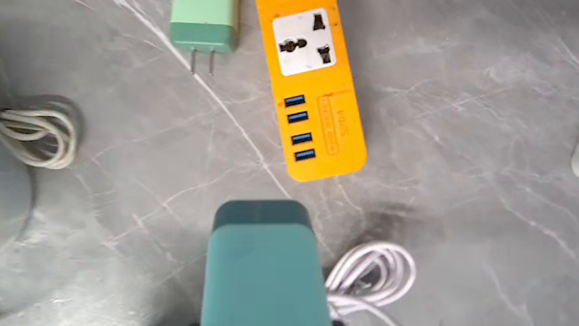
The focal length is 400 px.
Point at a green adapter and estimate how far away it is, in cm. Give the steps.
Pixel: (203, 16)
Edges: (170, 20), (238, 24)
Size in the image = √((238 − 170)² + (24 − 20)²) = 68 px
Real size ≈ 4.5 cm
Depth = focal length × real size ÷ size in the image = 400 × 4.5 ÷ 68 = 26.5 cm
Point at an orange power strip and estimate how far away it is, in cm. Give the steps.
Pixel: (305, 46)
Edges: (265, 49), (342, 35)
Size in the image = √((342 − 265)² + (49 − 35)²) = 78 px
Real size ≈ 4.8 cm
Depth = focal length × real size ÷ size in the image = 400 × 4.8 ÷ 78 = 24.6 cm
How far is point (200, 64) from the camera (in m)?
0.285
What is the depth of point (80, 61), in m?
0.295
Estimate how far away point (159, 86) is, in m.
0.287
